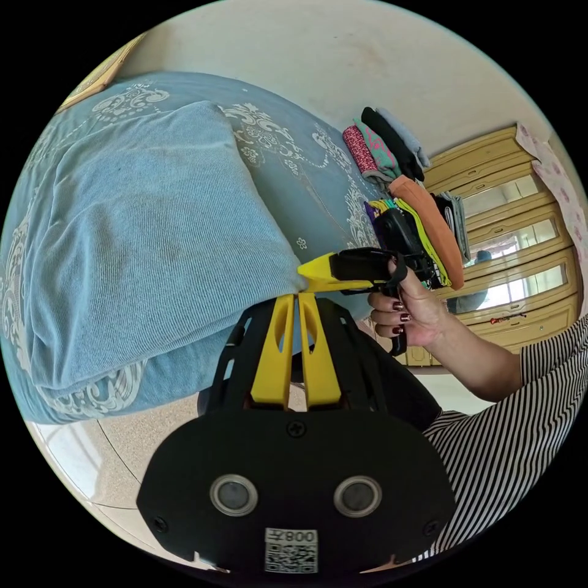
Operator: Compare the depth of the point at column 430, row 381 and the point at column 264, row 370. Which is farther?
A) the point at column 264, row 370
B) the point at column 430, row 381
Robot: B
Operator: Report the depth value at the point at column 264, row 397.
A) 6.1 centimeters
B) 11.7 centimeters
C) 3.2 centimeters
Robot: A
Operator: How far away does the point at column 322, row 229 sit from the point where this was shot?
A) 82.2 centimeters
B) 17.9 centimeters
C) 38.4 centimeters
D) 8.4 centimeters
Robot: C
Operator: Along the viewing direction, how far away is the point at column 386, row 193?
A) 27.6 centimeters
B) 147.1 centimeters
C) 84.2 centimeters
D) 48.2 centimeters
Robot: C
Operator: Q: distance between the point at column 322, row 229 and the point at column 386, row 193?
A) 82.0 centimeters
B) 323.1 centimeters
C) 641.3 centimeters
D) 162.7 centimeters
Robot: A
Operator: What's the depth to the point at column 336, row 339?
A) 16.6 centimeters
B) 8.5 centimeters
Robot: B
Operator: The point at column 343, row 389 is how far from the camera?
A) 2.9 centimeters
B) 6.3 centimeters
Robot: B
